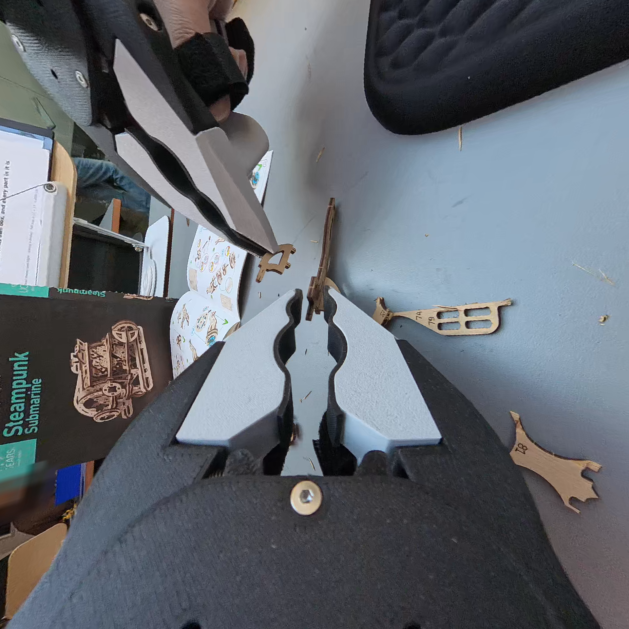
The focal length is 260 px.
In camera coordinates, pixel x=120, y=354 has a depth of 31.8 centimetres.
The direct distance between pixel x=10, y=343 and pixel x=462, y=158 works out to 39.8 centimetres.
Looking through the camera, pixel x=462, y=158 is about 11.6 centimetres away.
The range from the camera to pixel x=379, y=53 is 13.0 centimetres.
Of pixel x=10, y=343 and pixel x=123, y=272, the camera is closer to pixel x=10, y=343.
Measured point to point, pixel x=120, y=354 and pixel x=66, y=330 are 5.7 centimetres apart.
